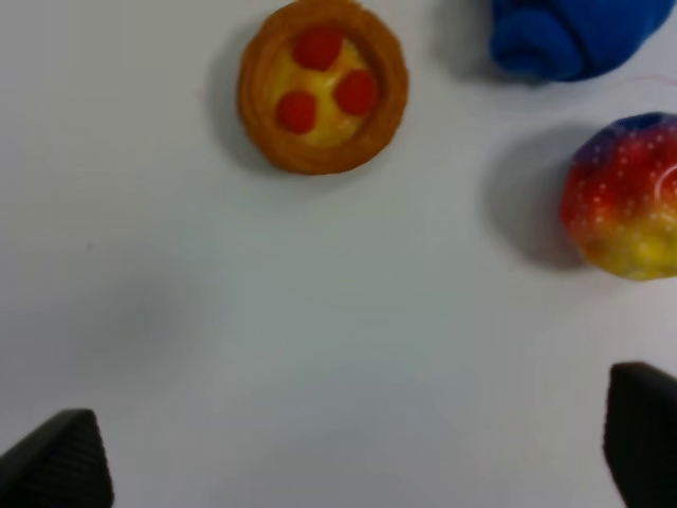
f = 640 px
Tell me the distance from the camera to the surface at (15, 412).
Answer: Around 31.1 centimetres.
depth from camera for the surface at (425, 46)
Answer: Around 31.0 centimetres.
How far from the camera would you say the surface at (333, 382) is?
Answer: Around 30.8 centimetres.
